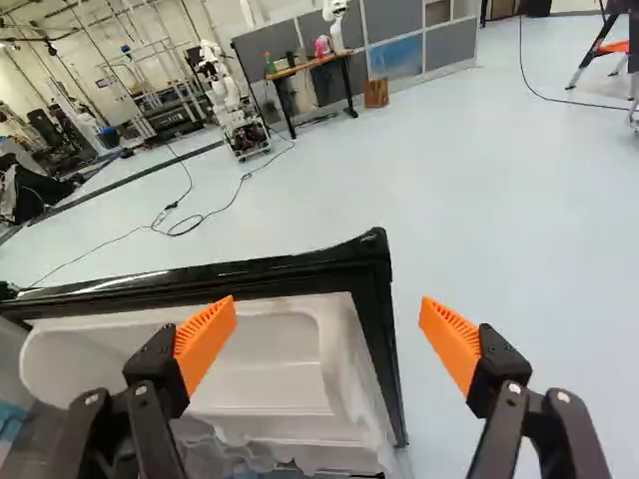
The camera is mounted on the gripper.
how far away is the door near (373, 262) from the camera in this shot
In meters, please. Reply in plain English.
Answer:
About 0.19 m.
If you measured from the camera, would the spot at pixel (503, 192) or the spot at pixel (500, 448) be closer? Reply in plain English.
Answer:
The spot at pixel (500, 448) is closest.
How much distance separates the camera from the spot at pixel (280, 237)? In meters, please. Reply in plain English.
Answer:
Estimated at 1.65 m.
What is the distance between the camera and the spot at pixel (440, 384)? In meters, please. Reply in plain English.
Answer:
I'd estimate 0.79 m.
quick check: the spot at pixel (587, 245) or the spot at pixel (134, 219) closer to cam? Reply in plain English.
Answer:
The spot at pixel (587, 245) sits closer.
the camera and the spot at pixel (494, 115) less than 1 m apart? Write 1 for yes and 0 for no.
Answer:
0
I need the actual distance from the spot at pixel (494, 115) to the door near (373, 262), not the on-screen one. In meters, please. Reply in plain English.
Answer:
2.94 m or so.
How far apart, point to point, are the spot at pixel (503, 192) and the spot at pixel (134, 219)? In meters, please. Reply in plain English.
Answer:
It's about 3.36 m.
